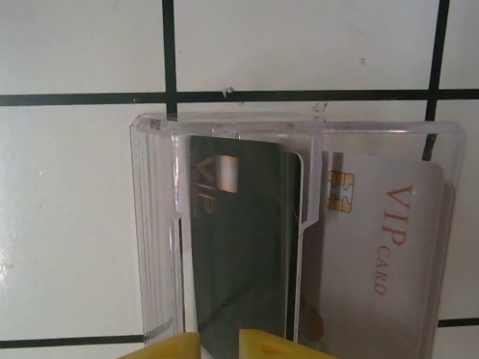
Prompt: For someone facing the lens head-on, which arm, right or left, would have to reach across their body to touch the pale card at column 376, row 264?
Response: right

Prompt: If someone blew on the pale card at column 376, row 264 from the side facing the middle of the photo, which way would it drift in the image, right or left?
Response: right

